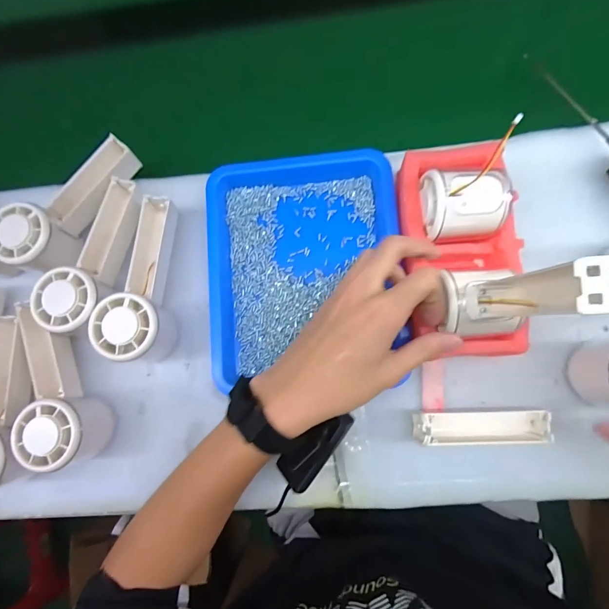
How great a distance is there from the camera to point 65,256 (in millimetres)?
331

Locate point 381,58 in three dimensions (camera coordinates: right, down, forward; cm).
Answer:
(12.8, -41.2, 61.9)

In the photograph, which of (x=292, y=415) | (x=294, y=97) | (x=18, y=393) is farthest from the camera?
(x=294, y=97)

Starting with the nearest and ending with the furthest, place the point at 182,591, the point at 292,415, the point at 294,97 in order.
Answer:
1. the point at 292,415
2. the point at 182,591
3. the point at 294,97

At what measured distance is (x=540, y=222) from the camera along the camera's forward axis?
35.7cm

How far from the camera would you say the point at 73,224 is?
1.103ft

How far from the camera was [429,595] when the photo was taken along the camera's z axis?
12.89 inches

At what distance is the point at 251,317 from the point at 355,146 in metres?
0.472

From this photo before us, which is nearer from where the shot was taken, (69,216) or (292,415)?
(292,415)

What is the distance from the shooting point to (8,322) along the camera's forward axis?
30.2cm

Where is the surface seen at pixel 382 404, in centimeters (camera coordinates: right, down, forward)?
(7.1, 9.3, 31.9)

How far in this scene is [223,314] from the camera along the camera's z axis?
31.9cm

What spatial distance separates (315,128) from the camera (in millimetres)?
627

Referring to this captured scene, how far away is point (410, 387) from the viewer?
0.319 metres

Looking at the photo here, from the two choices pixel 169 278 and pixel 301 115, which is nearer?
pixel 169 278

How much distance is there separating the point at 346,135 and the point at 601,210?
43.3cm

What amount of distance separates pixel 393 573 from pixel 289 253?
0.335 meters

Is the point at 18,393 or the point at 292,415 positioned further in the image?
the point at 18,393

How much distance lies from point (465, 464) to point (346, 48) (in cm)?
63.5

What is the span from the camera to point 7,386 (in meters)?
0.293

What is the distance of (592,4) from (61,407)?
810 millimetres

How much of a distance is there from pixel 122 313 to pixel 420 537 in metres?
0.366

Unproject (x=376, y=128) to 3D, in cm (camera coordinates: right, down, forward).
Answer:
(12.9, -31.8, 66.2)
